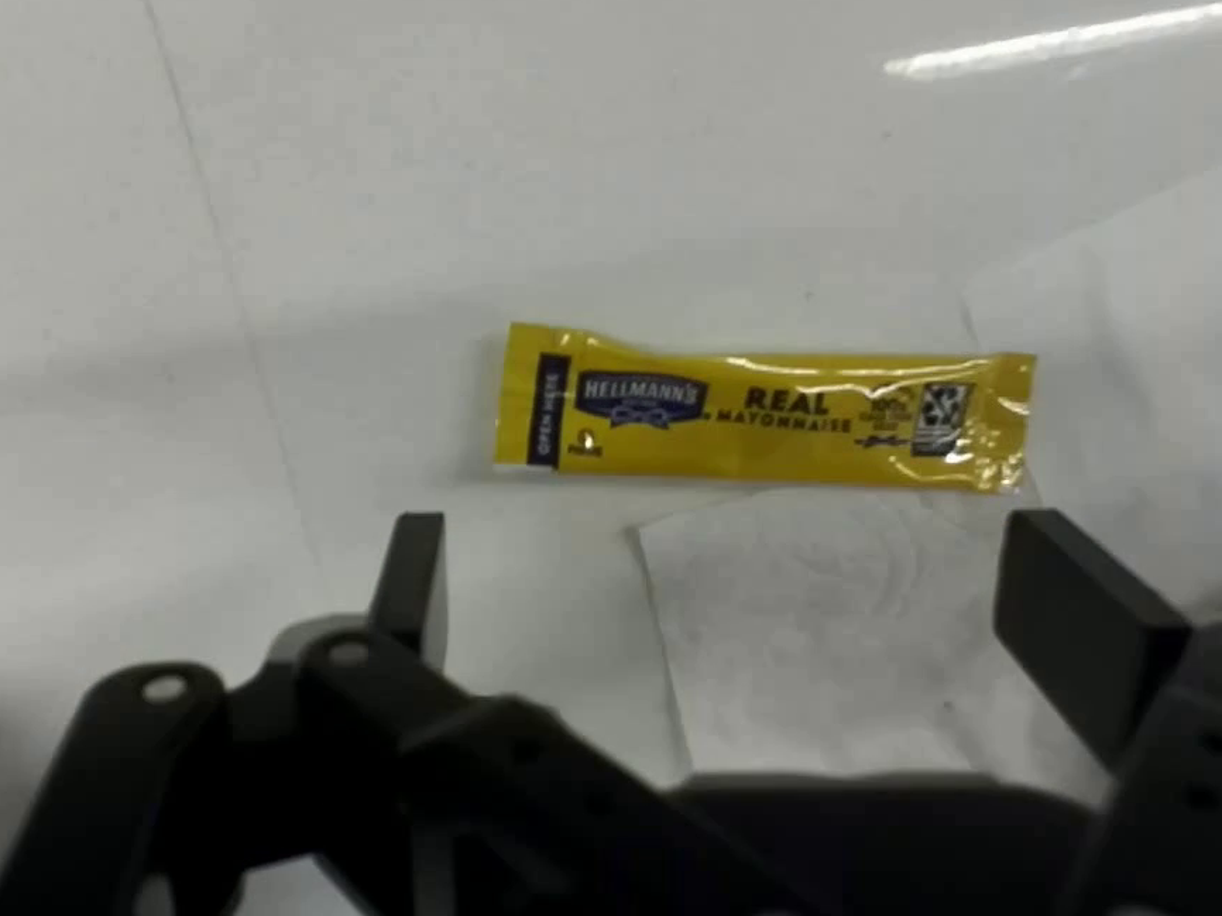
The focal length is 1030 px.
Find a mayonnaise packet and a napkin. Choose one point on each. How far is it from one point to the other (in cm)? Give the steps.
Mayonnaise packet: at (766, 417), depth ≈ 20.4 cm
Napkin: at (809, 635), depth ≈ 23.4 cm
Difference across the image ≈ 5.2 cm
Depth difference = 23.4 − 20.4 = 3.0 cm
Straight-line distance = √(difference across the image² + depth difference²) = √(5.2² + 3.0²) = 6.0 cm
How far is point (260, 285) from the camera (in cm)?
19.2
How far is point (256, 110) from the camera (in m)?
0.179
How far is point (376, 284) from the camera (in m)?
0.194
